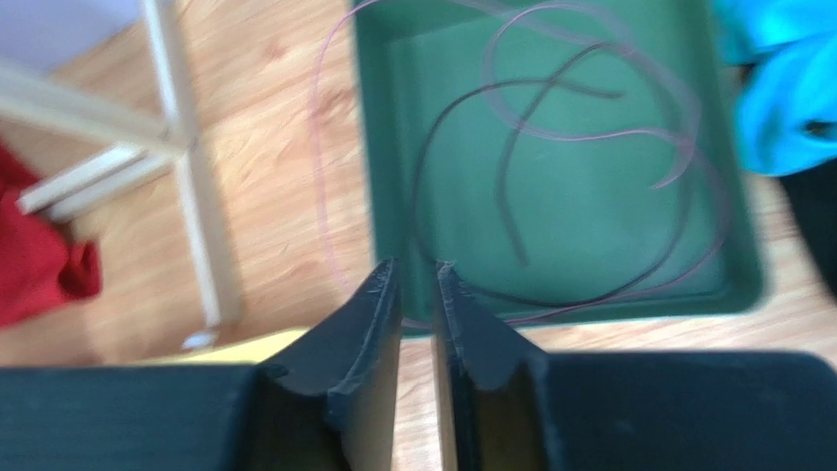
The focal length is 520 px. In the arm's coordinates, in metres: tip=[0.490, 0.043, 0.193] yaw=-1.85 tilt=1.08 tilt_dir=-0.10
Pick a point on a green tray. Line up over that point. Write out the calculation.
Green tray: pixel (587, 184)
Where the gripper would land: (513, 286)
Error right in the picture: about 0.046 m
Error up in the picture: about 0.058 m
Picture right, in the arm's axes = (cos(yaw), sin(yaw)) = (cos(-1.85), sin(-1.85)) = (-0.276, -0.961)
Picture up, in the arm's axes = (-sin(yaw), cos(yaw)) = (0.961, -0.276)
Move = error right * picture right + error up * picture up = 0.046 * (-0.276, -0.961) + 0.058 * (0.961, -0.276) = (0.043, -0.060) m
Target = tip + move = (0.490, 0.043) + (0.043, -0.060) = (0.533, -0.017) m
Distance to move = sqrt(0.043^2 + (-0.060)^2) = 0.074 m
Lined up already (within 0.02 m)? 0.074 >= 0.02, so no
